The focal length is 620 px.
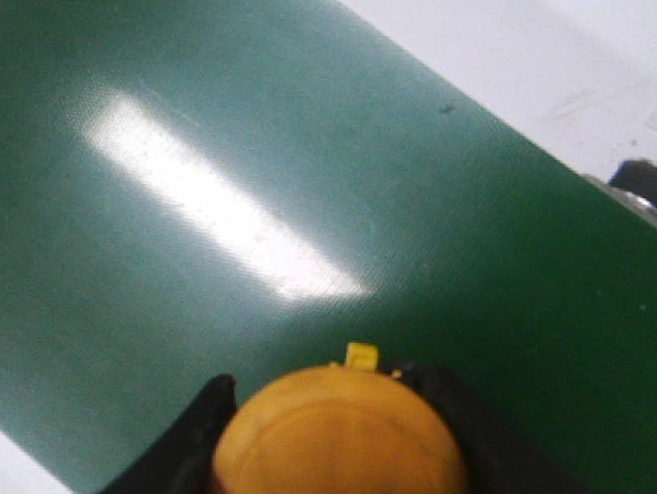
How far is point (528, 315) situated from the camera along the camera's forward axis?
162mm

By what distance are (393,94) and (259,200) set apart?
46mm

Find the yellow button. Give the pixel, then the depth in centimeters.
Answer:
(340,467), 8.7 centimeters

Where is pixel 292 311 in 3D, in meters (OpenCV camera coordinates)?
(-0.010, 0.017, 0.165)

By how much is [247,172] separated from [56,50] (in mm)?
64

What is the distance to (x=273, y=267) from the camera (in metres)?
0.17

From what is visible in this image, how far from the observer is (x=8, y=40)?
176mm

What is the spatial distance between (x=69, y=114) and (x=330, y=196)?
76 mm

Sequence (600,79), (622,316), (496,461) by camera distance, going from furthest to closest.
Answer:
1. (600,79)
2. (622,316)
3. (496,461)

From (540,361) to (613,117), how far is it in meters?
0.12

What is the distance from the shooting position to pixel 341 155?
0.17 m

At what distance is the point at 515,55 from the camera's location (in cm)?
24.5

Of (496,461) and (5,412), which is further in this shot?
(5,412)

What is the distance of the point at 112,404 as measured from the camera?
164 millimetres

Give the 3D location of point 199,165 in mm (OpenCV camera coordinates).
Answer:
(-35, -22, 170)

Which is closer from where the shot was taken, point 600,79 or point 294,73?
point 294,73

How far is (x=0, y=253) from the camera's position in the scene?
170 mm

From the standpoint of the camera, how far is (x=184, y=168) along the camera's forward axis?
170 mm
